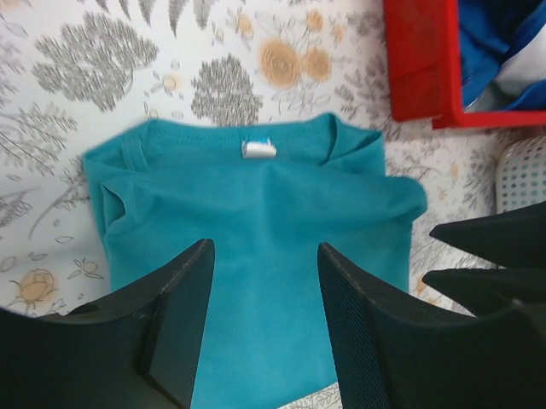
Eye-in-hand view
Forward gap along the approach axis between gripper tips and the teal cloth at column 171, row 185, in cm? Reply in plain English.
Around 6.2 cm to go.
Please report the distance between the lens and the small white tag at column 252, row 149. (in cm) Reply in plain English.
About 26.0 cm.
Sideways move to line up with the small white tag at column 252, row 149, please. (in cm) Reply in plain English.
Estimate: 1.0 cm left.
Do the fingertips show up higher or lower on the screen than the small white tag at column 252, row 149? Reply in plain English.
The fingertips are lower in the image.
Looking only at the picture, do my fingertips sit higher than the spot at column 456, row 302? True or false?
True.
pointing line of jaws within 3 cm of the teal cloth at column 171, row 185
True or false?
false
